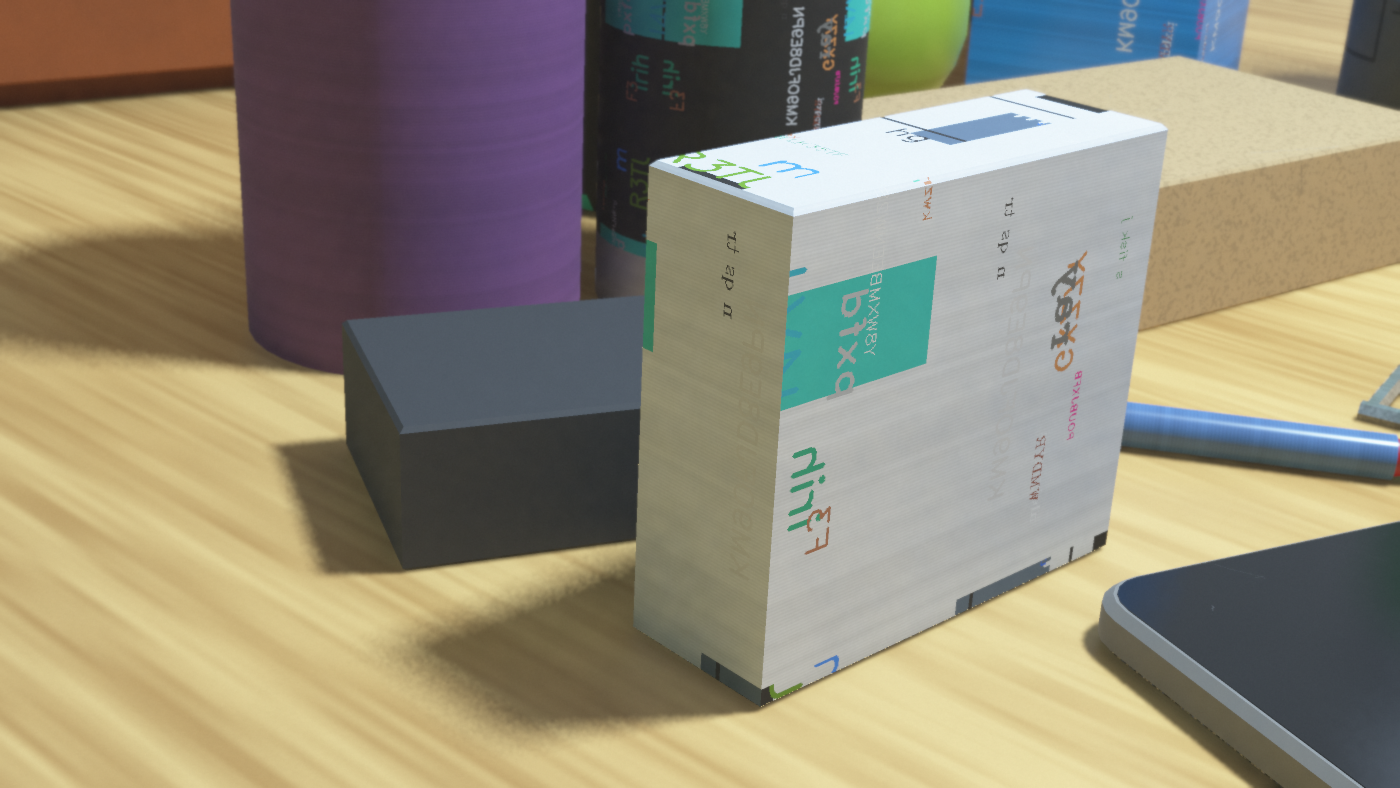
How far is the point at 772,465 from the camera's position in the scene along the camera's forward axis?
9.18 inches

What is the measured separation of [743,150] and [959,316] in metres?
0.038

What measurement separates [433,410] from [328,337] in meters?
0.081

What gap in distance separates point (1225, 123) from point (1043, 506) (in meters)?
0.192

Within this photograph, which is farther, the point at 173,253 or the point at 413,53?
the point at 173,253

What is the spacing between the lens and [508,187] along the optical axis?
1.129ft

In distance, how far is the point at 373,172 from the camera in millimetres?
335

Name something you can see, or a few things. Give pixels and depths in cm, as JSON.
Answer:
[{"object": "box", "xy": [882, 375], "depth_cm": 24.1}]

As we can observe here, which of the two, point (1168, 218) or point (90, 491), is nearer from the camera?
point (90, 491)

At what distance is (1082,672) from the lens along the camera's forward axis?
0.261 meters

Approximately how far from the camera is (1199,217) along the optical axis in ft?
1.290

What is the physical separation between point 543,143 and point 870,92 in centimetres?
19.0

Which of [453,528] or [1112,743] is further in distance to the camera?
[453,528]

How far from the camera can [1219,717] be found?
0.243m

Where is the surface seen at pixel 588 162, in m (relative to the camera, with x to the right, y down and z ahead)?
(-0.028, -0.059, 0.450)

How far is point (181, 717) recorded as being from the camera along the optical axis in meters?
0.240

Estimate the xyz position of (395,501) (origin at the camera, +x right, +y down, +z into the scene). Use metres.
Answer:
(-0.048, 0.017, 0.279)

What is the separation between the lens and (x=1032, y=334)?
0.862 ft
